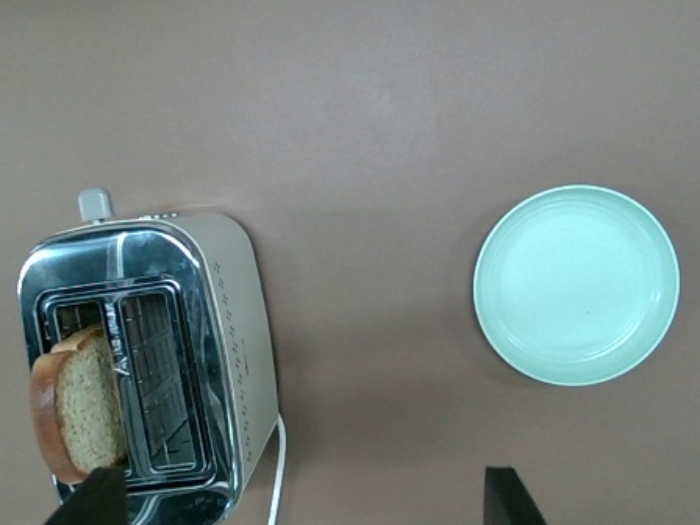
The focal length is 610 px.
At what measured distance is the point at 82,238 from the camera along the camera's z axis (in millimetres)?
451

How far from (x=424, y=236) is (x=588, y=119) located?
197mm

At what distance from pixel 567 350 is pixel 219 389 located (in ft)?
1.166

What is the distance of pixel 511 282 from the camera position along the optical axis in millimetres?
610

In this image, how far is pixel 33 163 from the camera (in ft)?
2.064

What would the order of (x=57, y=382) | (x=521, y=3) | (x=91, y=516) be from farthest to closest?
1. (x=521, y=3)
2. (x=57, y=382)
3. (x=91, y=516)

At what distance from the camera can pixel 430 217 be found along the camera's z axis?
61.3 centimetres

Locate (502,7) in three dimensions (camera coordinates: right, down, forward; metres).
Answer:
(0.148, -0.249, 0.582)

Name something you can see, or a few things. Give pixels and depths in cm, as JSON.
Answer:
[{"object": "toaster", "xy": [235, 322], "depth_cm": 50.1}, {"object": "mint-green plate", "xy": [577, 285], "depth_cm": 60.7}]

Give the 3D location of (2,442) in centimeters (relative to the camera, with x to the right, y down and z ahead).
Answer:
(-38.8, 20.1, 67.2)

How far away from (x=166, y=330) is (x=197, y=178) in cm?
20.5

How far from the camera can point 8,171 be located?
63.2 cm

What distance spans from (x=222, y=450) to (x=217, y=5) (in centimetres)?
42.4

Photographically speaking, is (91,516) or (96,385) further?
(96,385)

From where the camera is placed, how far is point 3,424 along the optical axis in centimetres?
66.9

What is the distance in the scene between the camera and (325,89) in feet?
1.975

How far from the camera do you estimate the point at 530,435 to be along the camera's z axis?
635mm

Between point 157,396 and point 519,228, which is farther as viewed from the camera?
point 519,228
